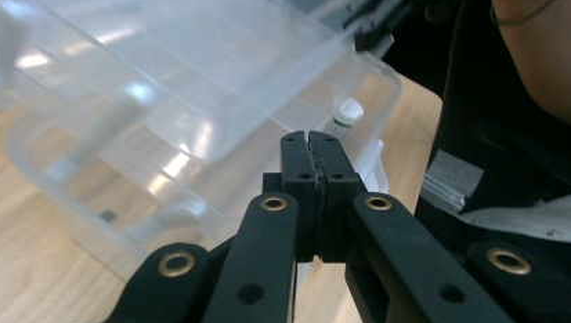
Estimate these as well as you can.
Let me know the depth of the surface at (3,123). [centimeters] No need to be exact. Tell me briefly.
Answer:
The distance from the camera to the surface at (3,123) is 28 cm.
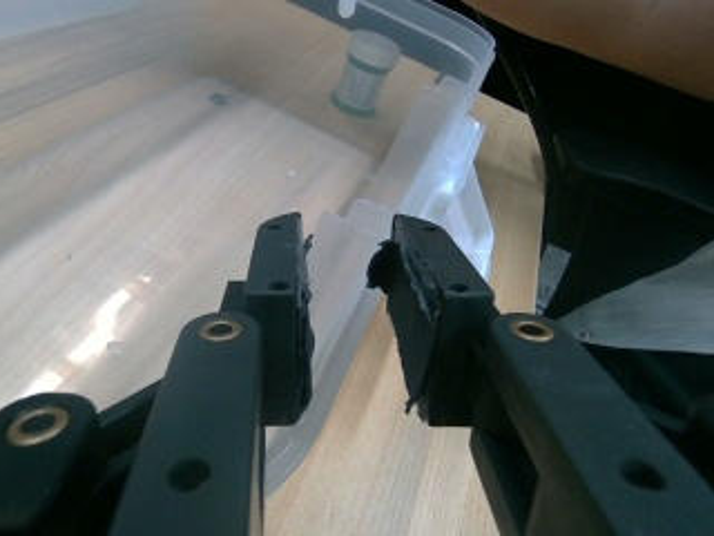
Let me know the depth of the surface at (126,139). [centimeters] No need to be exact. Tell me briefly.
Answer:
The distance from the camera to the surface at (126,139) is 27 cm.
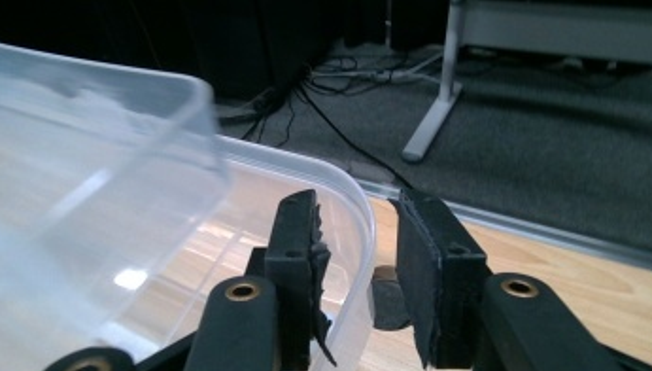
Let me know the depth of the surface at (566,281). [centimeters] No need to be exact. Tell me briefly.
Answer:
The distance from the camera to the surface at (566,281) is 27 cm.
